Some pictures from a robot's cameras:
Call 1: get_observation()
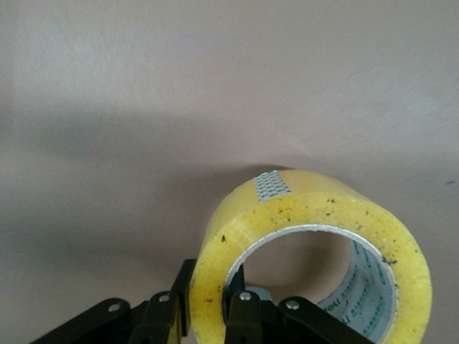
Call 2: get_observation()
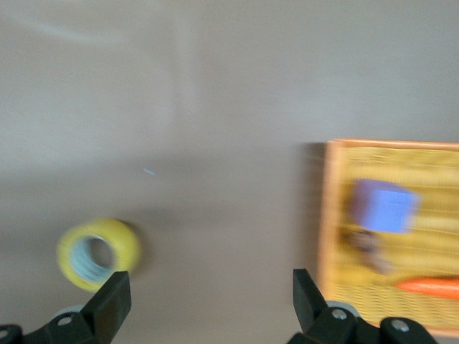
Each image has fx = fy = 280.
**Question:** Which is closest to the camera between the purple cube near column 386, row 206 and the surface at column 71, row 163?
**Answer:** The purple cube near column 386, row 206.

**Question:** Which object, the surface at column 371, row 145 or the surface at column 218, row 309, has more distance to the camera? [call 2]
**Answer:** The surface at column 218, row 309.

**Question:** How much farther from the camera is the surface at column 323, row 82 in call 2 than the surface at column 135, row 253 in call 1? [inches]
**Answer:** 8.8 inches.

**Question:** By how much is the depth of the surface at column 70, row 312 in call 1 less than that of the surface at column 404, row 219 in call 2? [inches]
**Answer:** 6.7 inches.

